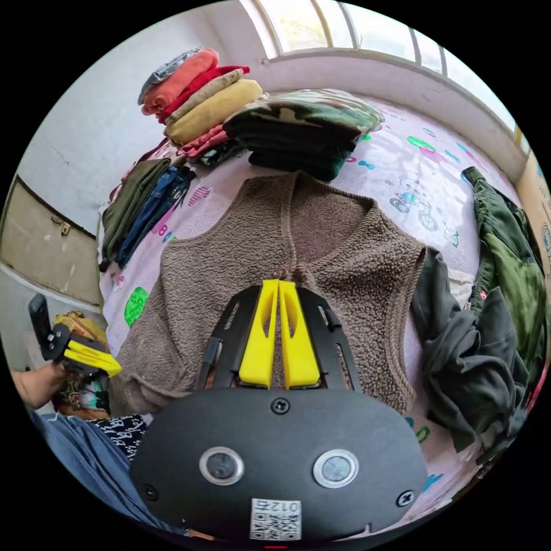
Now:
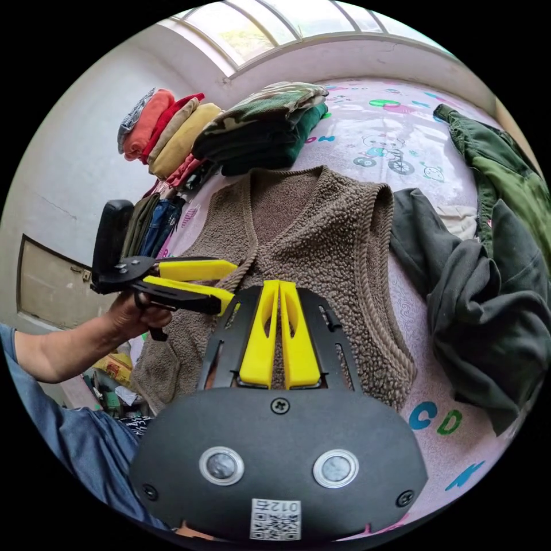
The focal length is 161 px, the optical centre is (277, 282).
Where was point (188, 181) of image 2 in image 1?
[206, 155]
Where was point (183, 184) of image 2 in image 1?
[199, 157]
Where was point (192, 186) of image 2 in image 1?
[209, 162]
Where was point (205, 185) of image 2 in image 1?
[223, 165]
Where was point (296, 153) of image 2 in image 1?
[338, 170]
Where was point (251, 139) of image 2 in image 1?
[306, 141]
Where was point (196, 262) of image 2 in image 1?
moved
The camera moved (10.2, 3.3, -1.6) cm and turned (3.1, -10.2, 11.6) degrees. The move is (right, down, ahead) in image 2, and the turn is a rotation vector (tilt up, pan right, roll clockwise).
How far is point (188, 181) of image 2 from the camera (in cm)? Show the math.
In image 1: (206, 155)
Lens distortion: too large to triangulate
Depth: about 48.1 cm
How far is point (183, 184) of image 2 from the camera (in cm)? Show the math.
In image 1: (199, 157)
Lens distortion: too large to triangulate
Depth: about 49.6 cm
